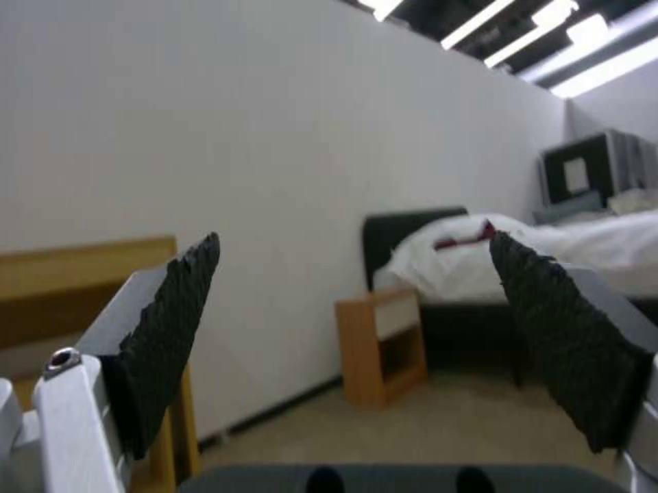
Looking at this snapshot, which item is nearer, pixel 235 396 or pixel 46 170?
pixel 46 170

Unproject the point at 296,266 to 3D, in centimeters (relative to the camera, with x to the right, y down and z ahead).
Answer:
(-21.9, 9.3, 215.1)

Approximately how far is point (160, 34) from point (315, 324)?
5.007ft

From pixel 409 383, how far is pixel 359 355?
1.039 feet

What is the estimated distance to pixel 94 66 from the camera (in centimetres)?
157.6

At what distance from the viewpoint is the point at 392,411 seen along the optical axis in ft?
5.559

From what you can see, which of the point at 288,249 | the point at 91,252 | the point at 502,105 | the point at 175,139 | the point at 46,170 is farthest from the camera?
the point at 502,105

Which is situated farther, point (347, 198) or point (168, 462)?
point (347, 198)

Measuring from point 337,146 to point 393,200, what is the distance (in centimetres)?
60.7

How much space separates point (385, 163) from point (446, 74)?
4.070 feet

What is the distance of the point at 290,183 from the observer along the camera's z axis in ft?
7.125

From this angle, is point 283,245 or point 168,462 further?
point 283,245

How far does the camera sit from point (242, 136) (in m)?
2.004

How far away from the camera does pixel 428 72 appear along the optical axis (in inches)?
124.65

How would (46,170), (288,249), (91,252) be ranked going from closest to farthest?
1. (91,252)
2. (46,170)
3. (288,249)

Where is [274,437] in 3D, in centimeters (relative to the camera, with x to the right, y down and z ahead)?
(-28.6, 73.0, 169.8)

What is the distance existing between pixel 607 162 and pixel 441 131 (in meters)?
2.414

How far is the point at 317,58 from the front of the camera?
7.830 ft

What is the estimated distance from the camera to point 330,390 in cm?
216.6

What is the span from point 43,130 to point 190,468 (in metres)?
1.253

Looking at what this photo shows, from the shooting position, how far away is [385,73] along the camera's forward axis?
2.810 metres

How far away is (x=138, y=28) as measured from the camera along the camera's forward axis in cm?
170.1

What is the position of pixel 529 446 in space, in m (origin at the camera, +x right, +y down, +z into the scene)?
(0.723, 0.548, 1.215)
